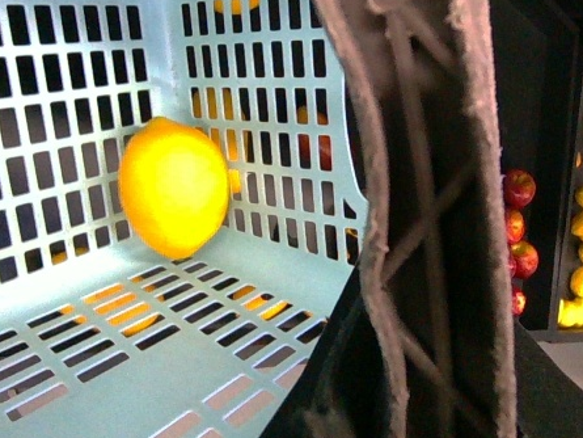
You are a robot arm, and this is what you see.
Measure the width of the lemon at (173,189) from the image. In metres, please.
I'd say 0.077 m.
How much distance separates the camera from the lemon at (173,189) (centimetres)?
Roughly 30.1 cm.
